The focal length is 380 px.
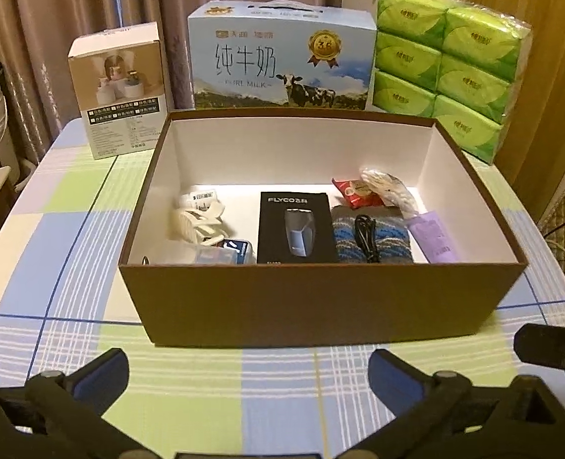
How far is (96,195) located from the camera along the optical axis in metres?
0.484

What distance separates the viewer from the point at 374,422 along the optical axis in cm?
29.3

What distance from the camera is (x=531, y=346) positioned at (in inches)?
5.69

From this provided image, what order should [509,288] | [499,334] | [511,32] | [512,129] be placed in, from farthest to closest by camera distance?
[512,129], [511,32], [499,334], [509,288]

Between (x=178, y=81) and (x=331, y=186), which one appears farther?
(x=178, y=81)

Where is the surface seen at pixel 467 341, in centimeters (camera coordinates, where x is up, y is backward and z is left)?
(-11.5, -35.5, -20.1)

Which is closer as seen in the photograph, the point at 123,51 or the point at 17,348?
the point at 17,348

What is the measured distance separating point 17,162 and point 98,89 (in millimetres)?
1261

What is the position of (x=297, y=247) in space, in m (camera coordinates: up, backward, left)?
(-0.018, -0.371, -0.015)

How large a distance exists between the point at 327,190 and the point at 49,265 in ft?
1.222

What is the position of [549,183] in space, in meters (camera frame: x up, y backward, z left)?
(0.150, -0.888, -0.777)

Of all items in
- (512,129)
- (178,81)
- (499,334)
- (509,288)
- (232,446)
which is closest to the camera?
(232,446)

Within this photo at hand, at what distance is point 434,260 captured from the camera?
410 millimetres

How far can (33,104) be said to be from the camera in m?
1.264

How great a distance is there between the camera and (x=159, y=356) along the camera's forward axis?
12.94 inches

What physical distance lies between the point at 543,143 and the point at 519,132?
0.104 metres

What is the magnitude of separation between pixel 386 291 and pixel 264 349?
132 mm

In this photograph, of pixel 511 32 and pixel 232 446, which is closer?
pixel 232 446

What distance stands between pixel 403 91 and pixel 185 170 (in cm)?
42.8

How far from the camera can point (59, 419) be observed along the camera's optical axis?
0.208 ft

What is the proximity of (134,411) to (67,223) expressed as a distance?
11.10 inches

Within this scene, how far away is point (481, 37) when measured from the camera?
0.472m

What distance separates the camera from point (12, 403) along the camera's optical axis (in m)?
0.068
